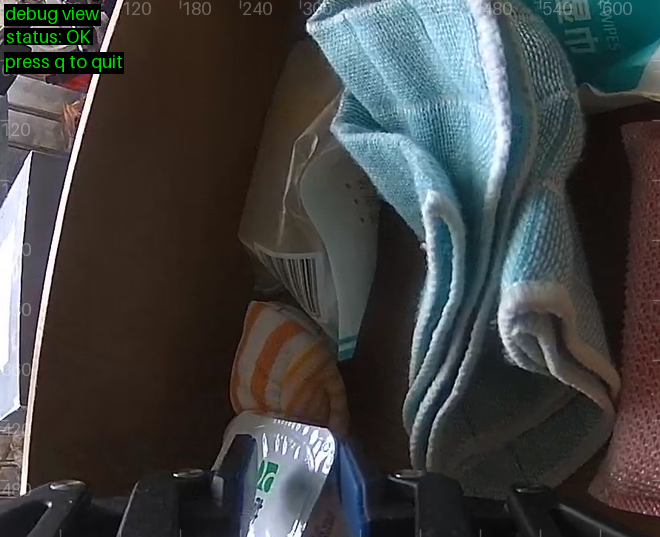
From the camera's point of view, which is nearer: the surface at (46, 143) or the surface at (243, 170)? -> surface at (243, 170)
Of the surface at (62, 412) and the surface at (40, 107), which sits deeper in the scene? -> surface at (40, 107)
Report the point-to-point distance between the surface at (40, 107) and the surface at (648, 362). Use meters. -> 2.257
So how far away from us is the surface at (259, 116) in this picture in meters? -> 0.259
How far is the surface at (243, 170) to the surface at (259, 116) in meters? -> 0.028
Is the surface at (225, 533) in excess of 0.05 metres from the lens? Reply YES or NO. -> YES
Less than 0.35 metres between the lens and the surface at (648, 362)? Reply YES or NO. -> YES
